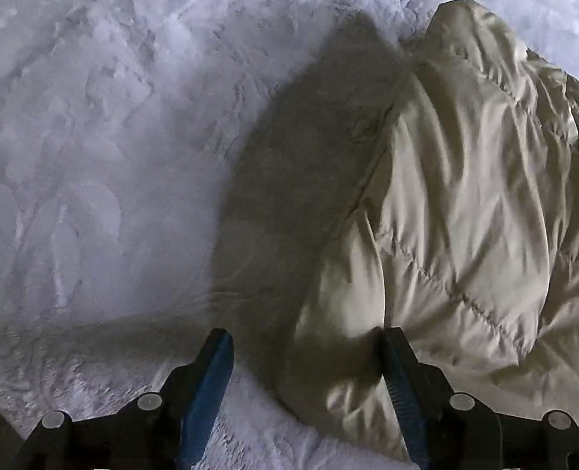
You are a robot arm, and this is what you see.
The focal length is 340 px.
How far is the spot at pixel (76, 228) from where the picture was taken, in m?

0.13 m.

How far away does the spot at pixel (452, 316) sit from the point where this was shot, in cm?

12 cm.

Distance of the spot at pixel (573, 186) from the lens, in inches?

5 in.

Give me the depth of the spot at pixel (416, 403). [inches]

3 in.

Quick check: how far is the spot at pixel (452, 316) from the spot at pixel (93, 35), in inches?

10 in.

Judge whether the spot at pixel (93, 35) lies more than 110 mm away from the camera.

Yes.

